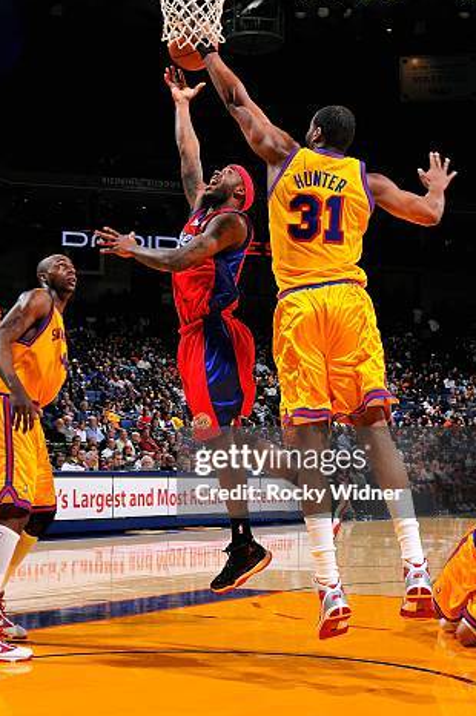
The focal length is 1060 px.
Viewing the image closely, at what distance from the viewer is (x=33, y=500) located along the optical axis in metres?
5.82

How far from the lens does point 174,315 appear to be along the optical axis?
29.0 meters

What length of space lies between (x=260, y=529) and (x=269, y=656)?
38.0ft

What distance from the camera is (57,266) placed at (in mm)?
6027

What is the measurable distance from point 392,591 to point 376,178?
13.8ft

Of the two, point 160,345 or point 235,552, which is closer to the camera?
point 235,552

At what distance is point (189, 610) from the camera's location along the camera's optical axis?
736cm

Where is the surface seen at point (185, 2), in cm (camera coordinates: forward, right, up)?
(663, -33, 225)

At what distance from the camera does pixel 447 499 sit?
18.8m

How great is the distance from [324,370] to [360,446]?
1296 cm

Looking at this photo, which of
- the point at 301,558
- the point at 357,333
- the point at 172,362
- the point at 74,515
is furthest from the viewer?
the point at 172,362

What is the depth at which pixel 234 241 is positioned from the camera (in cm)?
581

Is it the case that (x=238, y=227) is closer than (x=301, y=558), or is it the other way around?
(x=238, y=227)

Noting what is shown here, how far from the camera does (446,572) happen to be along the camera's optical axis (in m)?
6.03

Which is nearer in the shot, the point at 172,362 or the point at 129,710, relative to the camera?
the point at 129,710

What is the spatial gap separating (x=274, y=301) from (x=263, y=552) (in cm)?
2526

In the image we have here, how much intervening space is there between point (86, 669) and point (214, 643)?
105cm

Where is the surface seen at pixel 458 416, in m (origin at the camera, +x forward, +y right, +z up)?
(23.31, 4.83, -1.28)

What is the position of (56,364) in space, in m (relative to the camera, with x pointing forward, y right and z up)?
(6.04, -1.03, -0.03)

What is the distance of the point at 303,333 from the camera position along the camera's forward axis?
5.15m

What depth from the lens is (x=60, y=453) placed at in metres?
15.7

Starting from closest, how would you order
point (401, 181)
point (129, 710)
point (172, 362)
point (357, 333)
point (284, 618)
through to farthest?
point (129, 710) → point (357, 333) → point (284, 618) → point (172, 362) → point (401, 181)

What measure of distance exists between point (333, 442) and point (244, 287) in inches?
496
